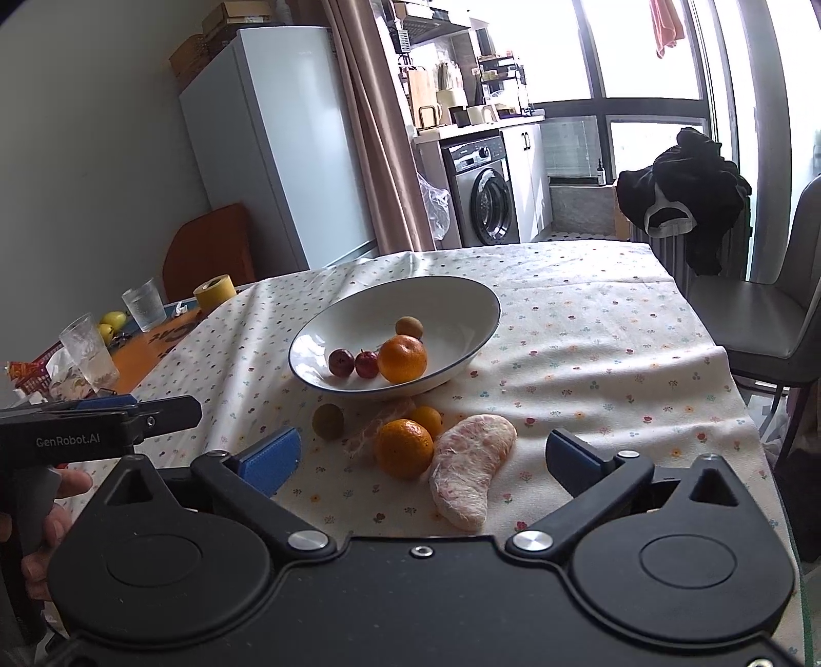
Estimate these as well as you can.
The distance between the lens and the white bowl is 384 millimeters.
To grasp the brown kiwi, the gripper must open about 26 millimeters.
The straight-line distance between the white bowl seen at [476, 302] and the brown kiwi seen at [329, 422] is 188 millimeters.
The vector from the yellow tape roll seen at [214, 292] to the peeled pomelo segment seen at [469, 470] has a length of 611 millimeters.
